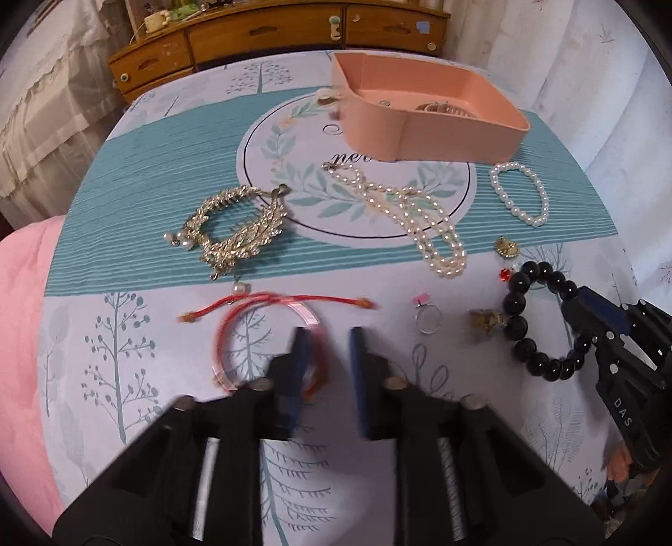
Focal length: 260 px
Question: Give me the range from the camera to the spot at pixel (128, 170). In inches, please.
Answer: 7.8

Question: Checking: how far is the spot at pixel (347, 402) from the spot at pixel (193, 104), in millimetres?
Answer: 354

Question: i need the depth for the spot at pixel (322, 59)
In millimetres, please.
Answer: 298

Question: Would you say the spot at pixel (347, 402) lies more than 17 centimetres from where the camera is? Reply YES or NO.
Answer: NO

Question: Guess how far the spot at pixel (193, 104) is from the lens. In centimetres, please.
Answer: 24.9

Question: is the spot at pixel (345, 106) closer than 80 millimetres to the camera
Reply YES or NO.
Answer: NO

